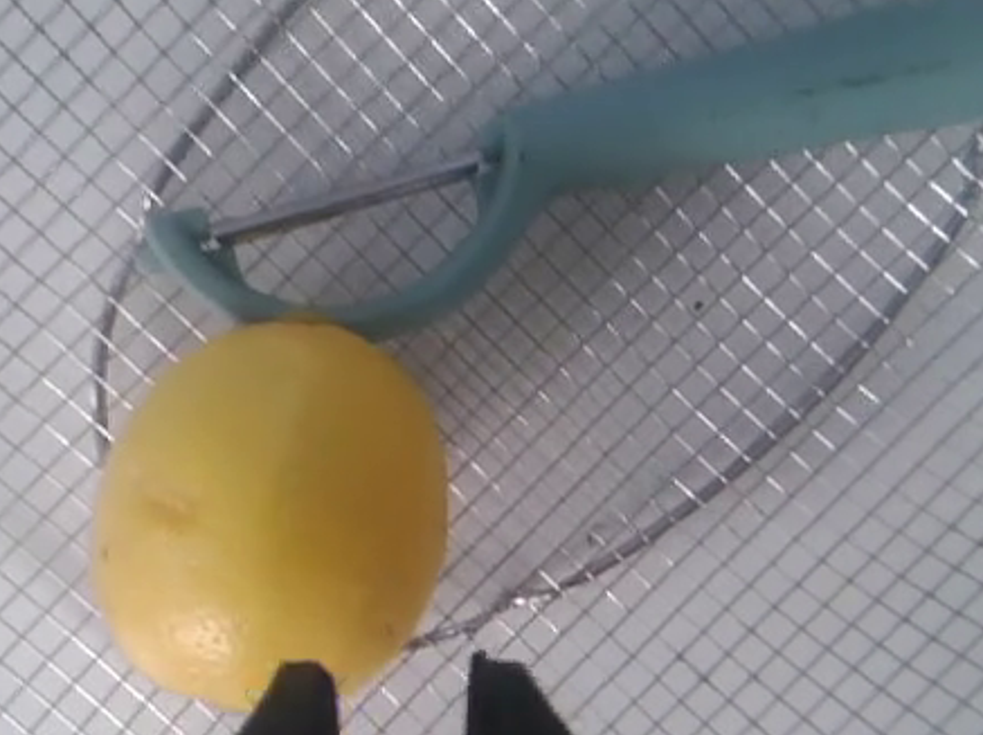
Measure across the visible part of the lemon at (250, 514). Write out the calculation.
Real size ~ 5.3 cm
Edges: (95, 514), (446, 514)
Size in the image = 446 - 95 = 351 px
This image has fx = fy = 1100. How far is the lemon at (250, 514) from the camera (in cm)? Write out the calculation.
Distance = focal length * real size / size in the image = 1100 * 5.3 / 351 = 16.6 cm
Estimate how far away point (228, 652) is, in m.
0.158
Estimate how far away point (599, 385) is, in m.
0.216
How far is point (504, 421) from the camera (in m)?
0.215
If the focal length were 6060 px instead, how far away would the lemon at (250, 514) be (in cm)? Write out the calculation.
Distance = focal length * real size / size in the image = 6060 * 5.3 / 351 = 91.5 cm
